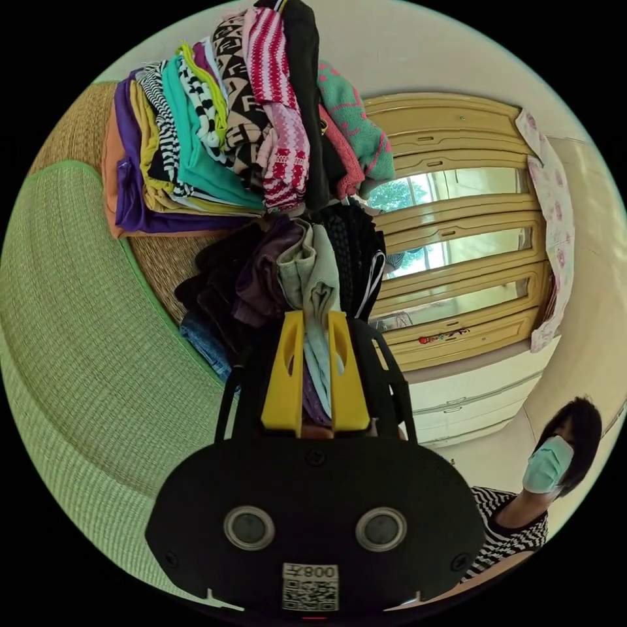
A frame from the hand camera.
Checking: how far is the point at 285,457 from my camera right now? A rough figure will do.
5 cm
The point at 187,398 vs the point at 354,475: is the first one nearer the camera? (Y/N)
N
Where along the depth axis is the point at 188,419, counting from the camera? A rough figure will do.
18 cm
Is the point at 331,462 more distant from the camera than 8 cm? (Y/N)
N
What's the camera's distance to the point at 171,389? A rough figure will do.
17 cm
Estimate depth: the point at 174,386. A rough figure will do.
17 cm
